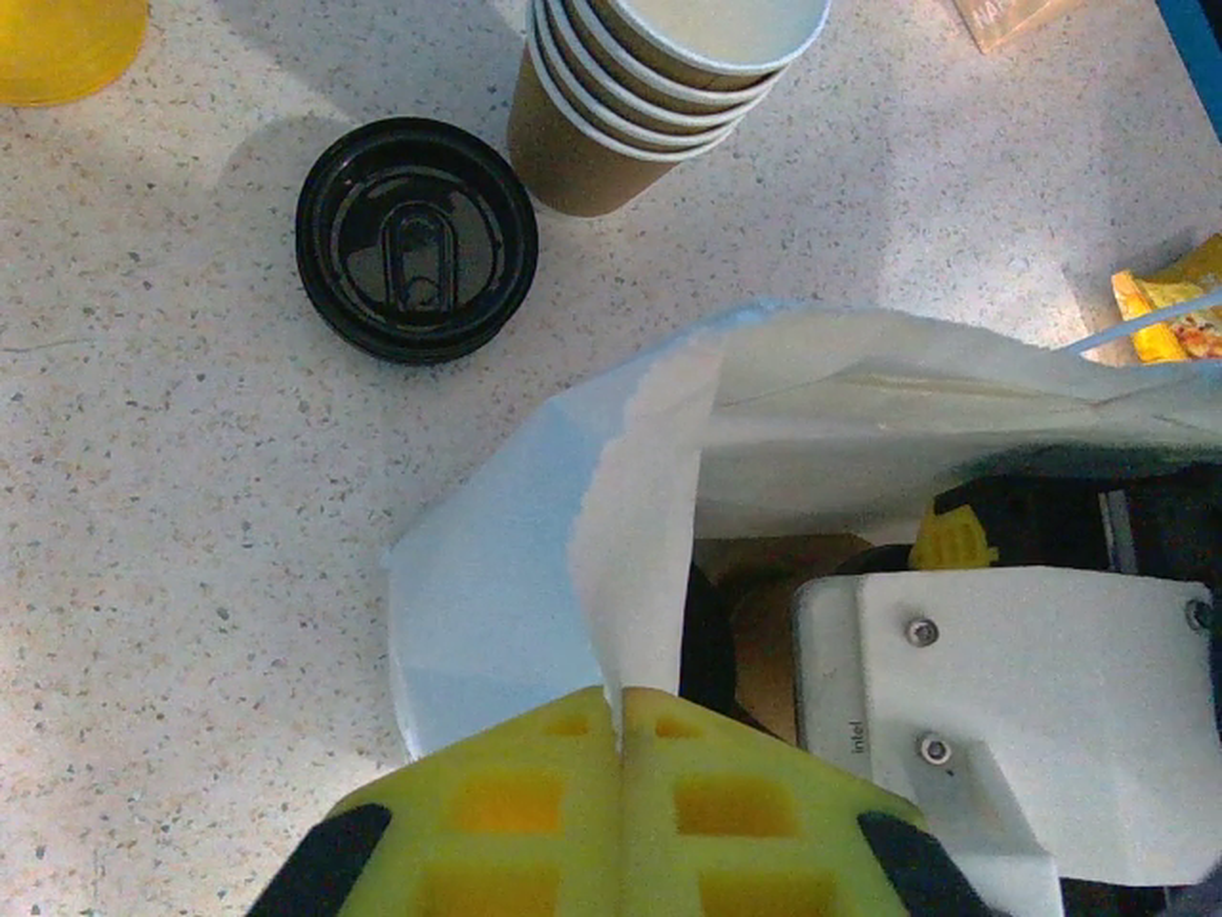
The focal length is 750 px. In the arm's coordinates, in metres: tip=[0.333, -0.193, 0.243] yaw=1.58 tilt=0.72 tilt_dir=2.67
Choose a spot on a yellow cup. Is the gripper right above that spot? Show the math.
Yellow cup: at (65, 48)
Where the gripper would land: (413, 620)
Gap right in the picture ≈ -0.133 m
Gap up in the picture ≈ 0.202 m
Picture right, in the arm's axes = (cos(yaw), sin(yaw)) = (cos(1.58), sin(1.58)) = (-0.009, 1.000)
Picture up, in the arm's axes = (-sin(yaw), cos(yaw)) = (-1.000, -0.009)
Move = gap right × picture right + gap up × picture up = -0.133 × (-0.009, 1.000) + 0.202 × (-1.000, -0.009) = (-0.201, -0.135) m
New position = tip + move = (0.333, -0.193) + (-0.201, -0.135) = (0.132, -0.328) m
Distance to move = √((-0.201)² + (-0.135)²) = 0.242 m
Lined up (within 0.02 m)? 0.242 ≥ 0.02, so no
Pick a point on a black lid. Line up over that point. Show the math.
Black lid: at (417, 234)
Where the gripper would land: (413, 620)
Gap right in the picture ≈ -0.009 m
Gap up in the picture ≈ 0.153 m
Picture right, in the arm's axes = (cos(yaw), sin(yaw)) = (cos(1.58), sin(1.58)) = (-0.009, 1.000)
Picture up, in the arm's axes = (-sin(yaw), cos(yaw)) = (-1.000, -0.009)
Move = gap right × picture right + gap up × picture up = -0.009 × (-0.009, 1.000) + 0.153 × (-1.000, -0.009) = (-0.153, -0.010) m
New position = tip + move = (0.333, -0.193) + (-0.153, -0.010) = (0.180, -0.203) m
Distance to move = √((-0.153)² + (-0.010)²) = 0.153 m
Lined up before the move (within 0.02 m)? 0.153 ≥ 0.02, so no
